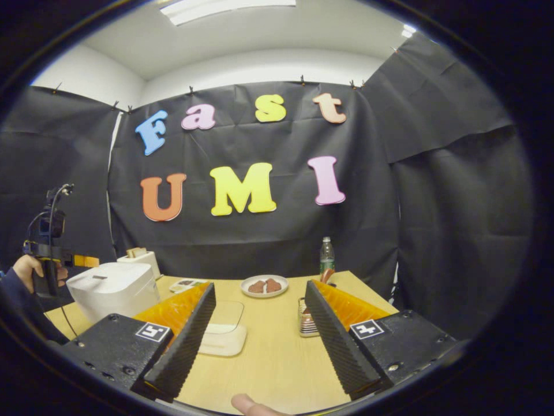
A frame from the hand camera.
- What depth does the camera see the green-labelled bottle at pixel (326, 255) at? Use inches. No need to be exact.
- about 28 inches
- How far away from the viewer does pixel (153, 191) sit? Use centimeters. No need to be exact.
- about 89 centimeters
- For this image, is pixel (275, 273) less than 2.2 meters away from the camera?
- yes
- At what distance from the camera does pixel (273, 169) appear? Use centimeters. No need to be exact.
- about 101 centimeters
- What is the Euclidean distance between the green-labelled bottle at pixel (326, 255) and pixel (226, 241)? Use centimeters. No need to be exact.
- about 53 centimeters
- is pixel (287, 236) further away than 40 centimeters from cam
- yes
